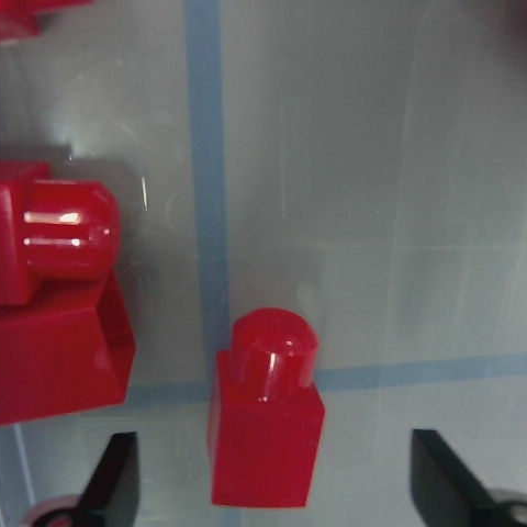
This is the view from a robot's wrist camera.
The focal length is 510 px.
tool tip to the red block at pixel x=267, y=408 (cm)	2
